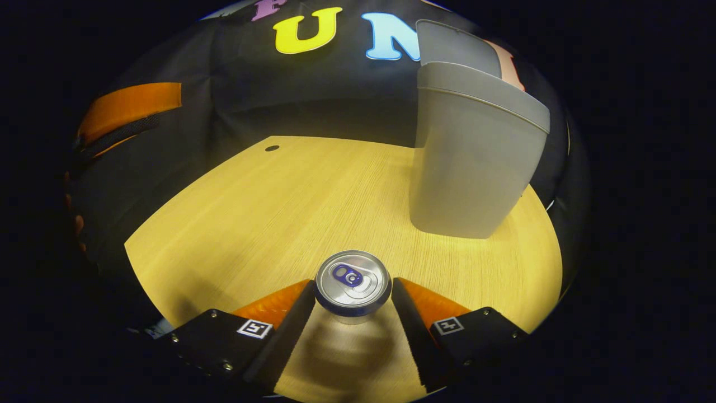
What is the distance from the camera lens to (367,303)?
111 mm

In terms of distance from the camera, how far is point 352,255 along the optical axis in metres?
0.136

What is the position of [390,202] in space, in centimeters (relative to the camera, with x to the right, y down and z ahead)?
(6.7, -0.8, 34.4)

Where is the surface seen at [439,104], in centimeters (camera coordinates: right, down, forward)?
(8.6, -11.8, 14.1)

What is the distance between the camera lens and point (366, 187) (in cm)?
37.9

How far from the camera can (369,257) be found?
0.136m

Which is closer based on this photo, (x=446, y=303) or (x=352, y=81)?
(x=446, y=303)

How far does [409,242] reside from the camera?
26.9 cm

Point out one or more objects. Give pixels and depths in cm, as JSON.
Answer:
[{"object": "garbage bin", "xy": [475, 157], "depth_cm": 16.4}, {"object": "bench", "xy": [291, 206], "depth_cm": 32.9}, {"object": "pop can", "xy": [352, 285], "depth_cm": 11.9}]

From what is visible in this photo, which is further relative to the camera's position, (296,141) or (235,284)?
(296,141)

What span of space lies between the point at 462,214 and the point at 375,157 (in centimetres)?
33.6

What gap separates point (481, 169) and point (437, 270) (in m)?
0.170

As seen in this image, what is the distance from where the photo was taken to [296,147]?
1.822 feet

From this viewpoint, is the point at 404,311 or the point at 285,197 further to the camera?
the point at 285,197

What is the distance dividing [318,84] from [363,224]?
21.76 inches

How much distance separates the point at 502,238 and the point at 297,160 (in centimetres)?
56.0

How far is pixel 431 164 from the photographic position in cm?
20.1

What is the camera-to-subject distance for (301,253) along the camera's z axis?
25.0 centimetres
